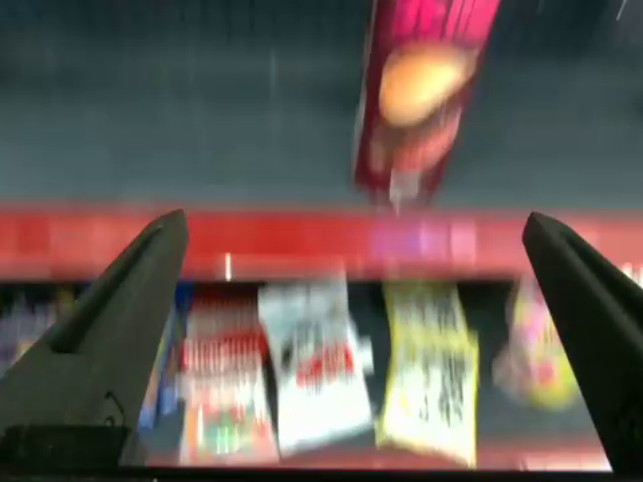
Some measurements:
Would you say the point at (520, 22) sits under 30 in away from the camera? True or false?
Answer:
True
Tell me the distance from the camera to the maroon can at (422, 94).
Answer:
Approximately 9.6 in
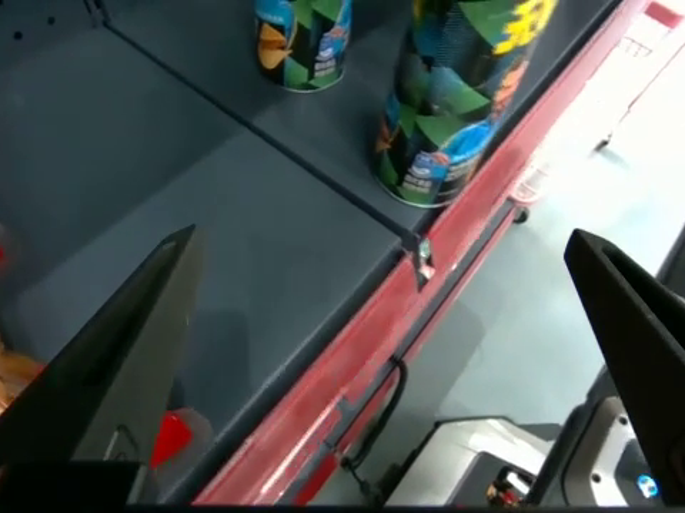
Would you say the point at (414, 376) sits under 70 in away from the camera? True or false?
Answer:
True
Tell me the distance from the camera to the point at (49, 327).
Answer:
Approximately 9.4 in
